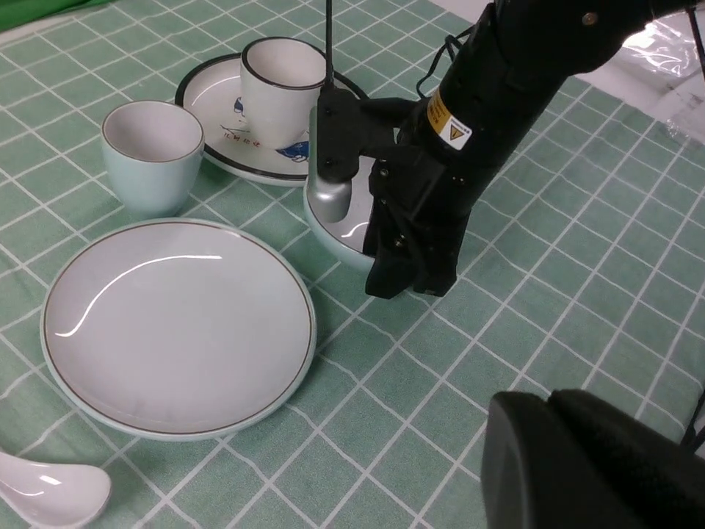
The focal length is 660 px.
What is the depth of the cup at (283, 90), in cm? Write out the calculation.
True size ≈ 9.3 cm
Endpoints: (283, 37), (283, 148)
Apparent size = 148 − 37 = 111 px
Depth = focal length × true size / apparent size = 660 × 9.3 / 111 = 55.3 cm
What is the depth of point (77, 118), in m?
0.592
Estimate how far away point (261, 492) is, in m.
0.393
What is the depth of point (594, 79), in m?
0.782
